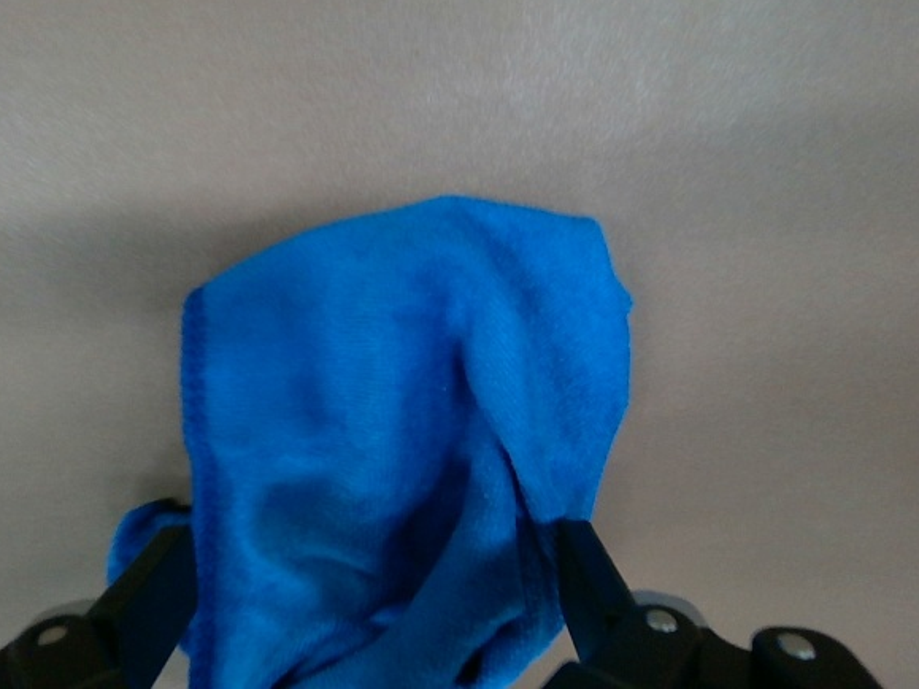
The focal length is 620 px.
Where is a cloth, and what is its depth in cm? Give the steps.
Position in the image: (415, 386)
Edge pixels: (183, 392), (591, 512)
Span in pixels = sqrt((591 - 183)**2 + (512 - 392)**2) = 425 px
True span ~ 10.2 cm
Distance = focal length * true span / span in pixels = 620 * 10.2 / 425 = 14.9 cm
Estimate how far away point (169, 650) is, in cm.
13.2
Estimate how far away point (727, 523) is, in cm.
17.8
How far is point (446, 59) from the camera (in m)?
0.148
